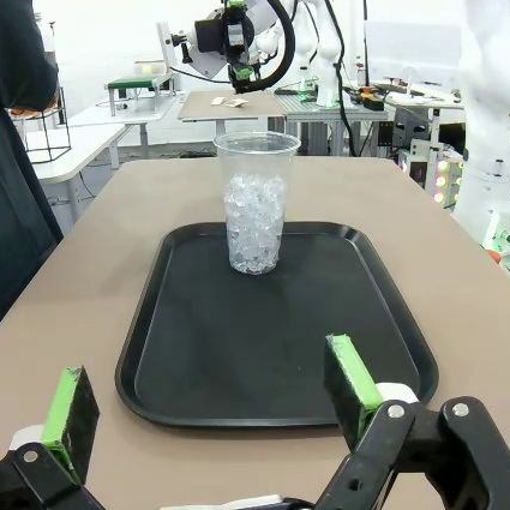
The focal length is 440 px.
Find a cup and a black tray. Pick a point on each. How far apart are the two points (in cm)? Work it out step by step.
Cup: pixel (256, 159), depth ≈ 41.7 cm
Black tray: pixel (223, 351), depth ≈ 37.7 cm
Offset across the image ≈ 18.0 cm
Depth offset = 41.7 - 37.7 = 4.0 cm
Total distance = √(offset across the image² + depth offset²) = √(18.0² + 4.0²) = 18.4 cm
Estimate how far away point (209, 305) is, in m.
0.443
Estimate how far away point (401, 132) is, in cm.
278.6
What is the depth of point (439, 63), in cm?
195.7
